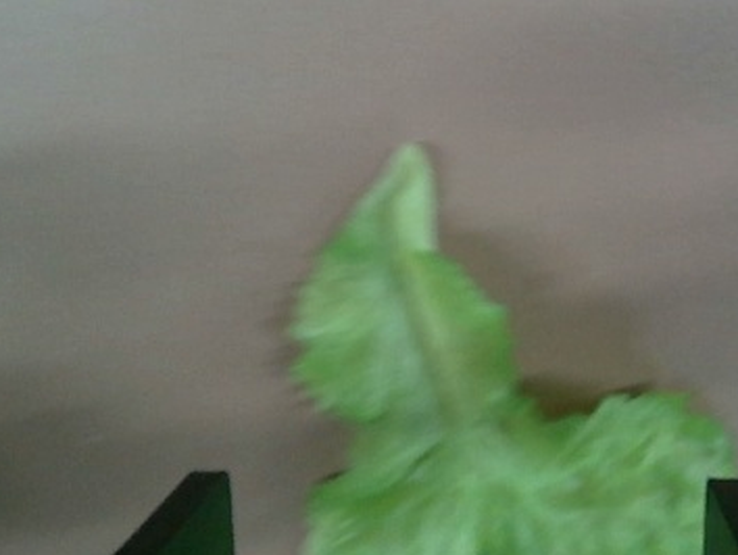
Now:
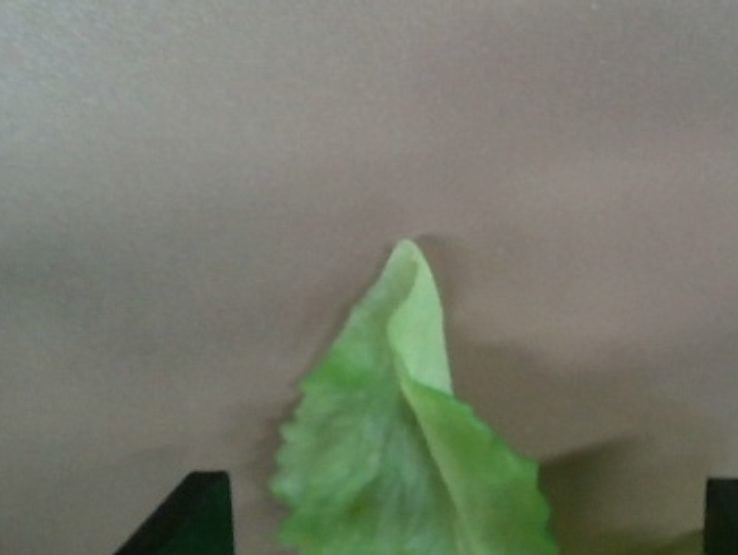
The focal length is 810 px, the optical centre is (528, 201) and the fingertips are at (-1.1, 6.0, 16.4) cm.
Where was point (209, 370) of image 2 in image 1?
[245, 241]
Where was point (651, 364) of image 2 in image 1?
[592, 256]
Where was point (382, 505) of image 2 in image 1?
[377, 352]
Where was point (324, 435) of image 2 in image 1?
[334, 293]
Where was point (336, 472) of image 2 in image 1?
[342, 323]
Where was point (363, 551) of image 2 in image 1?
[361, 388]
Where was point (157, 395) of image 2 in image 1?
[202, 259]
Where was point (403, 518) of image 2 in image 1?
[393, 362]
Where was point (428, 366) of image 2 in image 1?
[420, 242]
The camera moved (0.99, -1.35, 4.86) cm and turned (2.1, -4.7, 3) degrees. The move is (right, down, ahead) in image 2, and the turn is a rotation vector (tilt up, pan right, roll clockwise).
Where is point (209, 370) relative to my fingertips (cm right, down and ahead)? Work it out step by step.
Same point in image 1: (245, 241)
Lens distortion: small
Without the rotation = (245, 241) rotated by (-2.1, 4.7, -3) degrees = (320, 282)
Shift in x = 320 − 209 = 111 px
Pixels from centre = 320 − 528 = -208 px
Depth = (focal length × move right − pixels from centre × move ahead) ÷ shift = (810 × 0.99 − (-208) × 4.86) ÷ 111 = (801.9 − (-1010.88)) ÷ 111 = 1812.78 ÷ 111 = 16.3 cm
Right of the camera = (x − centre x) × depth ÷ focal length = (209 − 528) × 16.3 ÷ 810 = -6.4 cm
Down from the camera = (y − centre y) × depth ÷ focal length = (370 − 201) × 16.3 ÷ 810 = 3.4 cm
From the fingertips = (right, down, depth) − fingertips = (-6.4, 3.4, 16.3) − (-1.1, 6.0, 16.4) = (-5.3, -2.6, -0.1) cm
Is that point where the fingertips would close? no
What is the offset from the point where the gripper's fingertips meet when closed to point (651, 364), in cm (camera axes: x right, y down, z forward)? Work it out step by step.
Same point in image 1: (592, 256)
Lens distortion: small
Without the rotation = (592, 256) rotated by (-2.1, 4.7, -3) degrees = (663, 281)
Shift in y = 281 − 364 = -83 px
Pixels from centre = 281 − 201 = 80 px
Depth = (focal length × move down − pixels from centre × move ahead) ÷ shift = (810 × (-1.35) − 80 × 4.86) ÷ (-83) = (-1093.5 − 388.8) ÷ (-83) = -1482.3 ÷ (-83) = 17.9 cm
Right of the camera = (x − centre x) × depth ÷ focal length = (651 − 528) × 17.9 ÷ 810 = 2.7 cm
Down from the camera = (y − centre y) × depth ÷ focal length = (364 − 201) × 17.9 ÷ 810 = 3.6 cm
From the fingertips = (right, down, depth) − fingertips = (2.7, 3.6, 17.9) − (-1.1, 6.0, 16.4) = (3.8, -2.4, 1.5) cm
Is that point where the fingertips would close? no
